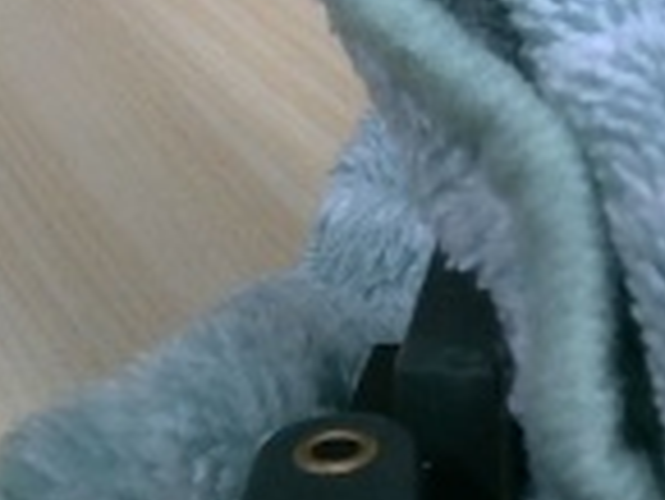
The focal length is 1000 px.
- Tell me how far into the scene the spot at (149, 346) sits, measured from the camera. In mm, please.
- 161 millimeters.
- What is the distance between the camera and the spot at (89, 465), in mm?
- 93 millimeters.
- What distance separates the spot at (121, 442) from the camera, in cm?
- 9 centimeters.
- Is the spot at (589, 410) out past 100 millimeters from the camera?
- No.
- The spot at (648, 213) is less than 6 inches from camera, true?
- Yes.
